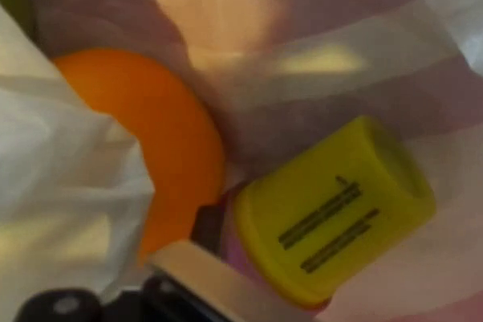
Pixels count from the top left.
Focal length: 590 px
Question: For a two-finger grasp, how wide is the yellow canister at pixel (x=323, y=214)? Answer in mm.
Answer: 39 mm

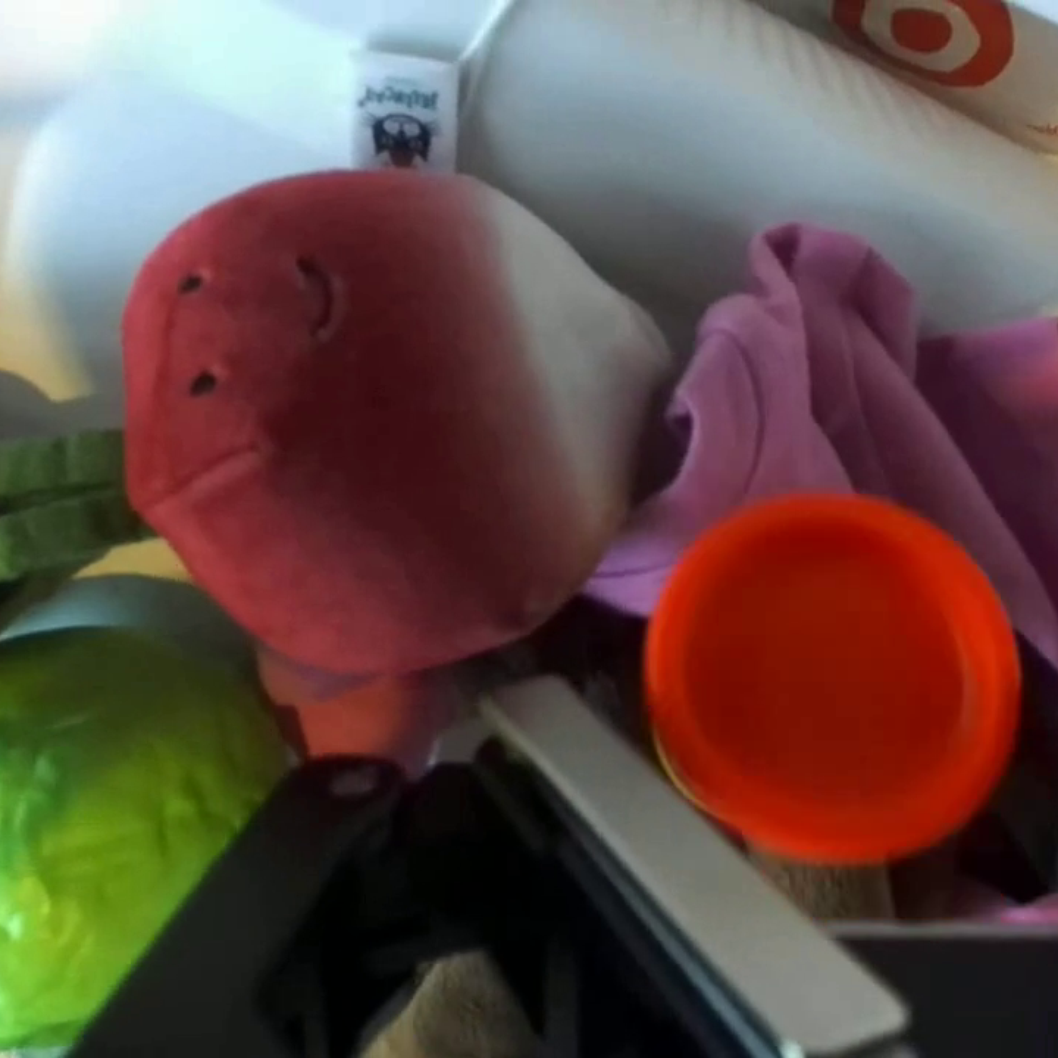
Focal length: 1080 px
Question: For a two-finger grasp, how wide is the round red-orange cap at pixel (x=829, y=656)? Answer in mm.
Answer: 43 mm

